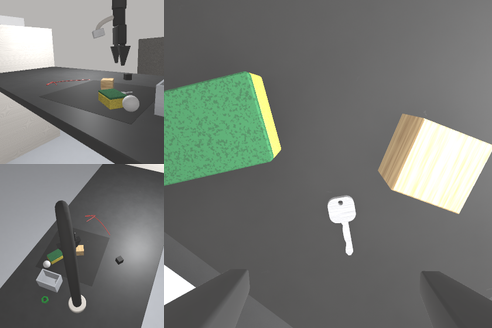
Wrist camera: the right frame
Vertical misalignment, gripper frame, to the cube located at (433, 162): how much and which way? A correction of 3.3 centimeters up.
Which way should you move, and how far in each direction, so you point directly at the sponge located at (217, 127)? Shift 7.2 centimeters to the left and 5.3 centimeters up.
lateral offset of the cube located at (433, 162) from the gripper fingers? Probably 5.9 centimeters to the right.
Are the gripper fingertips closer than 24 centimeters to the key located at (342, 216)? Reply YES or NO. YES
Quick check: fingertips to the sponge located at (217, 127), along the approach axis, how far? I'd say 7.2 centimeters.
